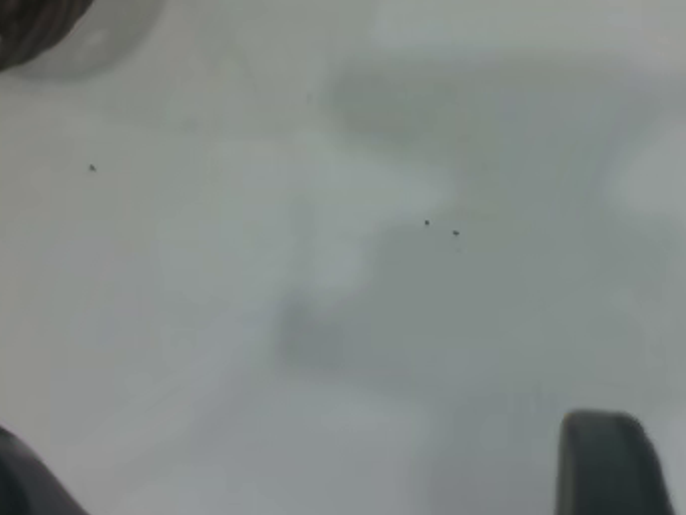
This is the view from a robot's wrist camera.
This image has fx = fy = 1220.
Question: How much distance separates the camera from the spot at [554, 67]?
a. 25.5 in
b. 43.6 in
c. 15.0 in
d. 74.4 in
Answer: c

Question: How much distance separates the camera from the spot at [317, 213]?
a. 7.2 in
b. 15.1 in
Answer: b

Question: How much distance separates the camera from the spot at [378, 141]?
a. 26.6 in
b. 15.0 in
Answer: b

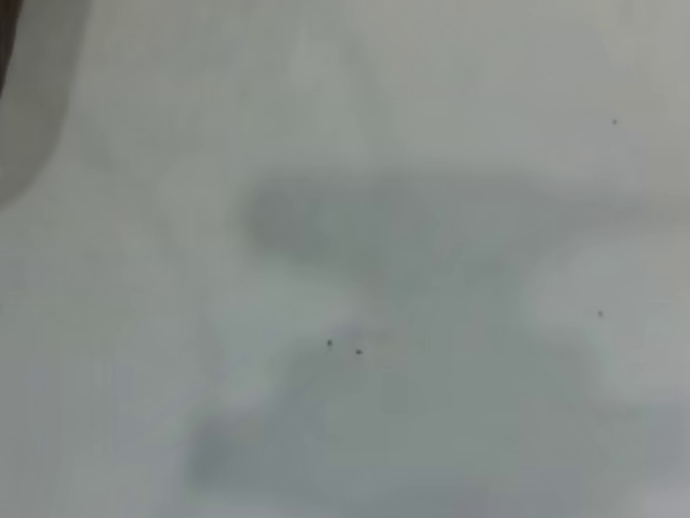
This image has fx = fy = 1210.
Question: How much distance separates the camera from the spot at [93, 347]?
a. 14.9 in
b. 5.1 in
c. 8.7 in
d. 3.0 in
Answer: a

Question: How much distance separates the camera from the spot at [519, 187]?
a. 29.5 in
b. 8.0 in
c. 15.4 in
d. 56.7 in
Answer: c

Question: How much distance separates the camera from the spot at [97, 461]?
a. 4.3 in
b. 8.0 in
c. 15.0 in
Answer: c

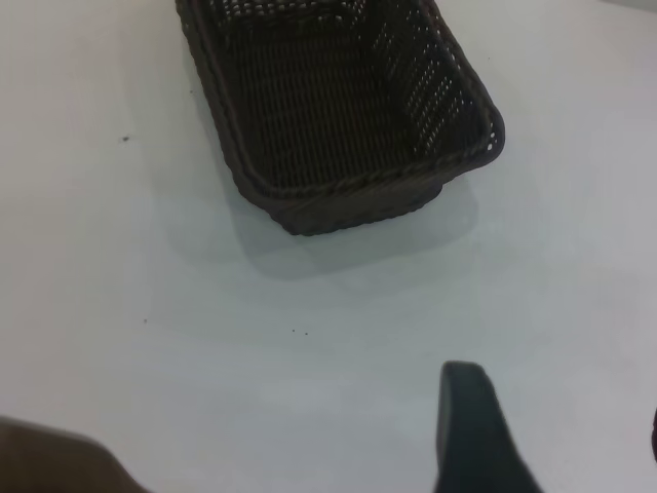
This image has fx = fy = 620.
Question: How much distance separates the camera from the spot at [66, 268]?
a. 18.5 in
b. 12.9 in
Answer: a

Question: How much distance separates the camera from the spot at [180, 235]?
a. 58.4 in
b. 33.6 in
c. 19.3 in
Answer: c

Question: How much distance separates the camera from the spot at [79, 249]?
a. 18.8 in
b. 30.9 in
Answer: a

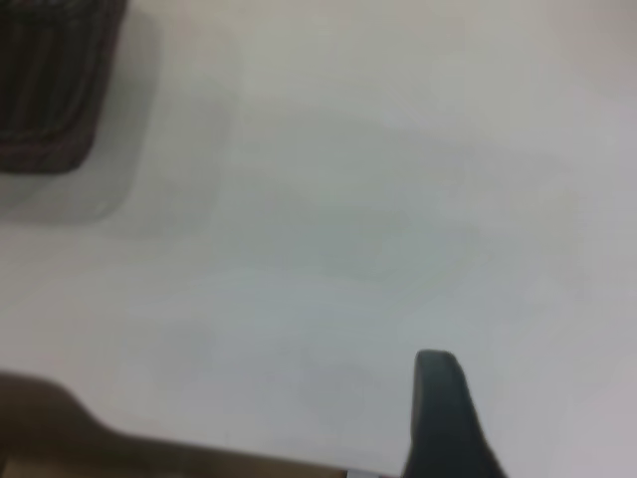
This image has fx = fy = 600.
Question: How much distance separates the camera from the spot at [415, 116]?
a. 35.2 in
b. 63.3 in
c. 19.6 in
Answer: c

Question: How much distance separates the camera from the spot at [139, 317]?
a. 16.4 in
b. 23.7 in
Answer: a

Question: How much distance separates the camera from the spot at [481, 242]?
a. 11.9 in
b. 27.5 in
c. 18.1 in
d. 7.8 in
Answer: c

